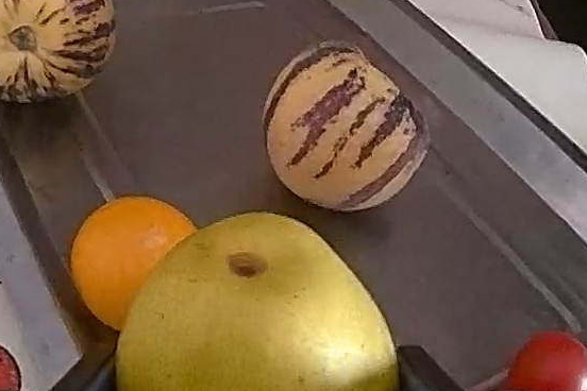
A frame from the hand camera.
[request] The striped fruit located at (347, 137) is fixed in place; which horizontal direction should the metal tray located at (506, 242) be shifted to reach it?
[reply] Left.
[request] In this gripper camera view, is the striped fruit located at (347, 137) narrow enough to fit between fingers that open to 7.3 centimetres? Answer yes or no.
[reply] Yes.
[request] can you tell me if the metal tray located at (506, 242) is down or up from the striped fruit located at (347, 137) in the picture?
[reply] Down.
